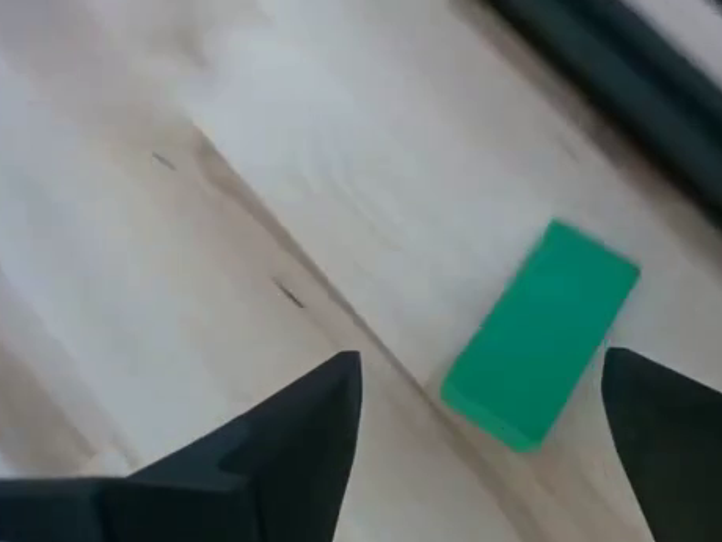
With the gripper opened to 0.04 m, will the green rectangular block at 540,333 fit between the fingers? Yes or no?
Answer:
yes
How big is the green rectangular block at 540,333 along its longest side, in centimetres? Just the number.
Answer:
6.0
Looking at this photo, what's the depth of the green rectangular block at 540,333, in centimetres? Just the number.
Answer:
13.5
